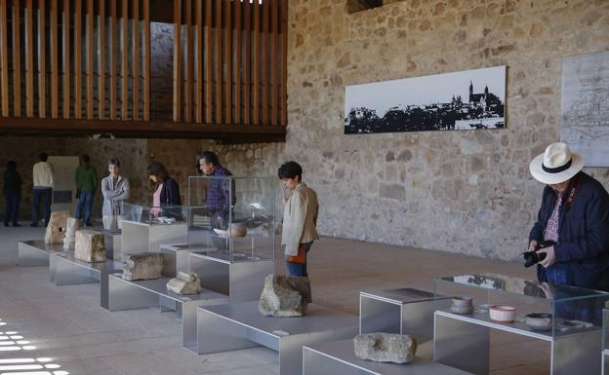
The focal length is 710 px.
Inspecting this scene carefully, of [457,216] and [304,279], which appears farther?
[457,216]

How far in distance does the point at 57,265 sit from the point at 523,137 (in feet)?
18.9

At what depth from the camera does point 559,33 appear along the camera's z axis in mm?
8586

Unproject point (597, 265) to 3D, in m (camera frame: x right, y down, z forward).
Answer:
(1.68, 0.45, 4.07)

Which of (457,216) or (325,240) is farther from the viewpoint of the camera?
(325,240)

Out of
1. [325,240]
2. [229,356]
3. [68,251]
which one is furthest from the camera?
[325,240]

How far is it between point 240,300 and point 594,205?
2706 mm

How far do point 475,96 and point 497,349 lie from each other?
5.26 metres

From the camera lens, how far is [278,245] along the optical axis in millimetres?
10383

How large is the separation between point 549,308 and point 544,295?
118 millimetres

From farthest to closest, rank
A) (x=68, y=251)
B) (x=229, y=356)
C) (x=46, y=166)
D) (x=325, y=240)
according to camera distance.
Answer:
(x=46, y=166)
(x=325, y=240)
(x=68, y=251)
(x=229, y=356)

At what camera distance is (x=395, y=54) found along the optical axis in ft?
36.1

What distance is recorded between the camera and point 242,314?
4.83m

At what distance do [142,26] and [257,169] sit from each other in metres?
3.82

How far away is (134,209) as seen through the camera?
7238 mm

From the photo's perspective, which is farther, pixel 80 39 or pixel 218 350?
pixel 80 39

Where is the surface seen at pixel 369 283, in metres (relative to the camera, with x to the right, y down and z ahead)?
(0.69, 1.03, 7.58)

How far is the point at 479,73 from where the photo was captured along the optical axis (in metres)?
9.58

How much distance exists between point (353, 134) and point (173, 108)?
3140 mm

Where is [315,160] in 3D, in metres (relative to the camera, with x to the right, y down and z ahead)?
(0.20, -0.49, 12.76)

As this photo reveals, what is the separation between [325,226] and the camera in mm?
12555

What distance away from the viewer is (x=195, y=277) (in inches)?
219

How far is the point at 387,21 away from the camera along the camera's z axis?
1116 cm
